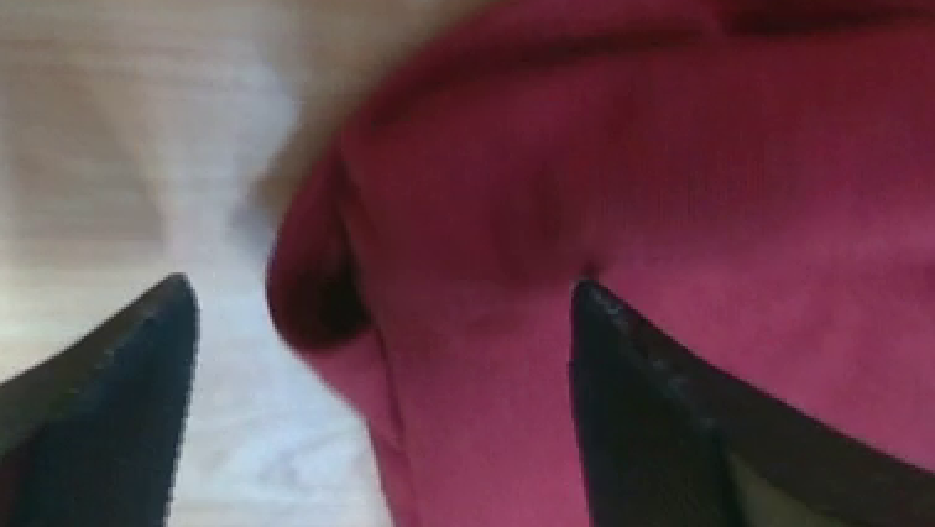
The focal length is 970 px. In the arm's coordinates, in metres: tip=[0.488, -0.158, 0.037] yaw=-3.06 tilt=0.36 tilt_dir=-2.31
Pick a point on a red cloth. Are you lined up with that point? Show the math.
Red cloth: at (829, 100)
Spot straight below the gripper: (380, 300)
Gap right in the picture ≈ 0.063 m
Gap up in the picture ≈ 0.033 m
Picture right, in the arm's axes = (cos(yaw), sin(yaw)) = (cos(-3.06), sin(-3.06)) = (-0.997, -0.082)
Picture up, in the arm's axes = (-sin(yaw), cos(yaw)) = (0.082, -0.997)
Move = gap right × picture right + gap up × picture up = 0.063 × (-0.997, -0.082) + 0.033 × (0.082, -0.997) = (-0.060, -0.038) m
New position = tip + move = (0.488, -0.158) + (-0.060, -0.038) = (0.428, -0.196) m
Distance to move = √((-0.060)² + (-0.038)²) = 0.071 m
Lined up (within 0.02 m)? 0.071 ≥ 0.02, so no
